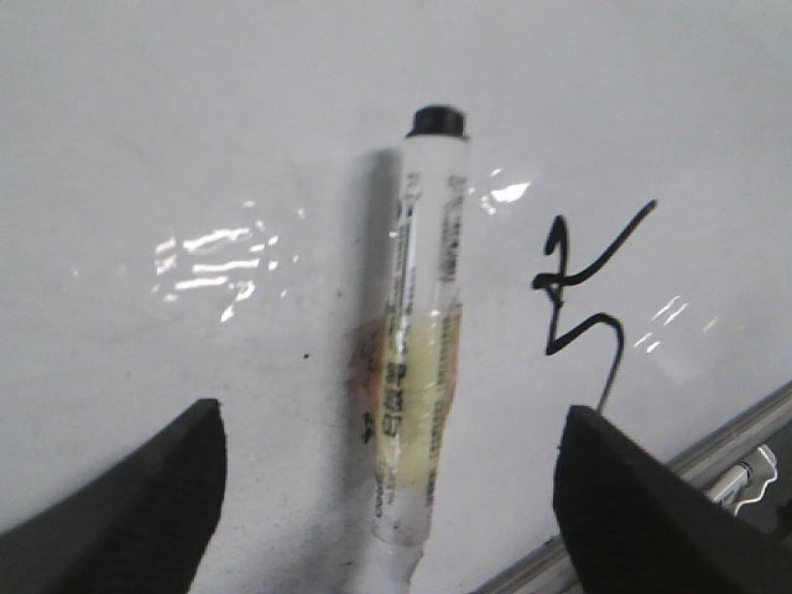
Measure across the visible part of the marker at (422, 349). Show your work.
Physical size ≈ 1.8 cm
Edge pixels: (385, 346), (456, 353)
Size in pixels = √((456 − 385)² + (353 − 346)²) = 71 px
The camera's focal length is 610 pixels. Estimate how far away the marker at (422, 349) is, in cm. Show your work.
Depth = focal length × physical size ÷ size in pixels = 610 × 1.8 ÷ 71 = 15.5 cm
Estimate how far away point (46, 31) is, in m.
0.116
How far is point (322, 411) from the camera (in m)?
0.162
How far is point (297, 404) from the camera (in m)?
0.158
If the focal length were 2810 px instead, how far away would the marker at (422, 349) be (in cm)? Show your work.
Depth = focal length × physical size ÷ size in pixels = 2810 × 1.8 ÷ 71 = 71.2 cm
